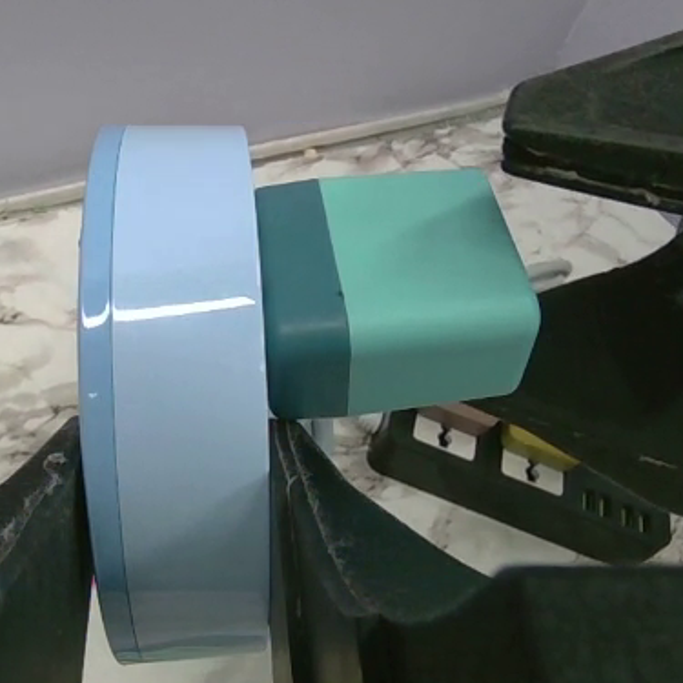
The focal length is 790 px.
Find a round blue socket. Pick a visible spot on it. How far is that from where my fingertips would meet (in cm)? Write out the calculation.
Where the fingertips would meet: at (187, 437), depth ≈ 14.9 cm
Round blue socket: at (172, 368), depth ≈ 11.5 cm
Forward = object depth - fingertip depth = 11.5 - 14.9 = -3.4 cm
Right of the fingertips ≈ -0.1 cm
Down from the fingertips ≈ -1.4 cm
Total distance = sqrt(forward^2 + right^2 + down^2) = sqrt((-3.4)^2 + (-0.1)^2 + (-1.4)^2) = 3.7 cm
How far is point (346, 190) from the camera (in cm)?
14.3
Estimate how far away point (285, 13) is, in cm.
52.6
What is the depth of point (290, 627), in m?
0.107
